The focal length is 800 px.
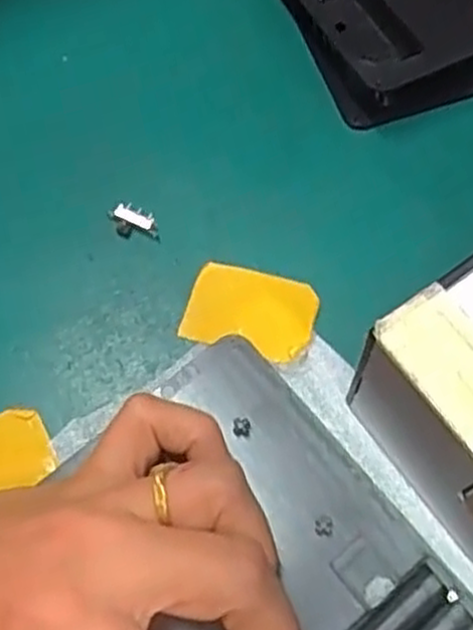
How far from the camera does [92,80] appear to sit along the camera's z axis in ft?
1.175

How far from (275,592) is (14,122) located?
241mm

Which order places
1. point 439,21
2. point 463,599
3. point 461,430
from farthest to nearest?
point 439,21, point 463,599, point 461,430

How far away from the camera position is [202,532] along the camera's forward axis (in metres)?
0.230

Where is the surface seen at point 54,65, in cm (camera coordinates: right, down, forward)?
(-8.0, -11.1, 34.9)

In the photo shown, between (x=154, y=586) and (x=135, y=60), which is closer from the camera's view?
(x=154, y=586)

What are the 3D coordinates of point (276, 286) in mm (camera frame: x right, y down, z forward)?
(15, -11, 302)

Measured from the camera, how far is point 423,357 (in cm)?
21.2

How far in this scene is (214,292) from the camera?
307mm

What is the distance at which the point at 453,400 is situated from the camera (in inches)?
8.21

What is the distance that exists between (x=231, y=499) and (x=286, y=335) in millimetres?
80

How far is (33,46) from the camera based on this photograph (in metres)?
0.349

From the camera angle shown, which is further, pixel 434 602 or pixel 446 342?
pixel 434 602

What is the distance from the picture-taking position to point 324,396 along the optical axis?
28.8 centimetres

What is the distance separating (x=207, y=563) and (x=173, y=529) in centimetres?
1.4

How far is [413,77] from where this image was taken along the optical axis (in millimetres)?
314

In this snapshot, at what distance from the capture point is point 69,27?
1.153 feet

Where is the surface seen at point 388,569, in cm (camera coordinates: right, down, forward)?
(5.1, 8.4, 26.9)

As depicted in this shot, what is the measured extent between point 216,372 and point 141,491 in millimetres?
64

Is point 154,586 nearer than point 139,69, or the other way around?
point 154,586

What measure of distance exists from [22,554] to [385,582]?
0.119 meters

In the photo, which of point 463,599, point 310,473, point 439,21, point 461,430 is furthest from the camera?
point 439,21

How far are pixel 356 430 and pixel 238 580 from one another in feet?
0.271
